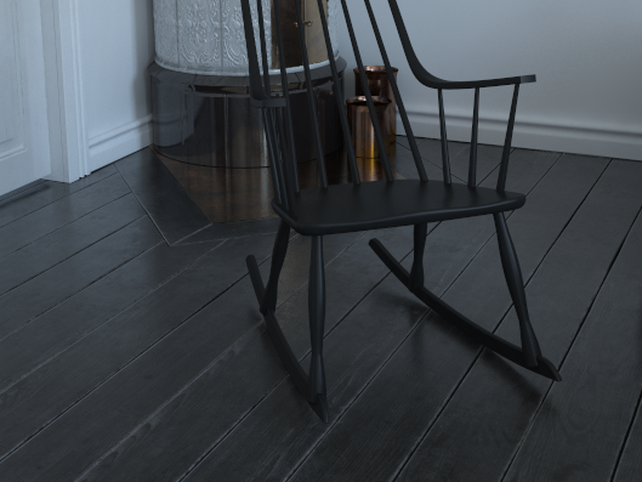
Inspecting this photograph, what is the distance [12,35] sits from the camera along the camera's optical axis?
134 inches

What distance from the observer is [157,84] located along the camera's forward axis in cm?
394

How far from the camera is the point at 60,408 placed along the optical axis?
226 centimetres

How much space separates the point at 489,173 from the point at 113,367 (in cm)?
181

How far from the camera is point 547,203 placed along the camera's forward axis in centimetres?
350

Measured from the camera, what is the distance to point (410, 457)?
2.14 metres

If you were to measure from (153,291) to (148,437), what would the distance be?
2.33ft

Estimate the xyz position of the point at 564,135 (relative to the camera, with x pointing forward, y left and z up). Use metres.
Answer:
(4.01, -0.89, 0.39)

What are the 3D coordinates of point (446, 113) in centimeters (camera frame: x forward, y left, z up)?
(417, -48, 49)

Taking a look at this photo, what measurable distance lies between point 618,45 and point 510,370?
5.99 ft

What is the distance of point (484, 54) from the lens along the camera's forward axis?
13.3ft

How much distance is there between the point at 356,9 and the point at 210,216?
4.19 feet

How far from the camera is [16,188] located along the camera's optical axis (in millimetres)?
3555

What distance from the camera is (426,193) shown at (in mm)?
2443

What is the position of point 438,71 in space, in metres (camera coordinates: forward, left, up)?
(4.14, -0.46, 0.66)

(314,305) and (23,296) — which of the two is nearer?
(314,305)

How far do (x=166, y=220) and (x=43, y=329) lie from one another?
0.81 metres

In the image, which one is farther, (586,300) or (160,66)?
(160,66)

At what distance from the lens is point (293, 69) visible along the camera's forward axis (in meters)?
3.80

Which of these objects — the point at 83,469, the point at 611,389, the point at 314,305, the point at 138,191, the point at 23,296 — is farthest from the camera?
the point at 138,191

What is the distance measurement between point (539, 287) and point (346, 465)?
991 mm

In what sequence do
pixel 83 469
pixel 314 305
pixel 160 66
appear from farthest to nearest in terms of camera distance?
pixel 160 66 → pixel 314 305 → pixel 83 469

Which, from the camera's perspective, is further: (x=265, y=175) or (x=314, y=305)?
(x=265, y=175)
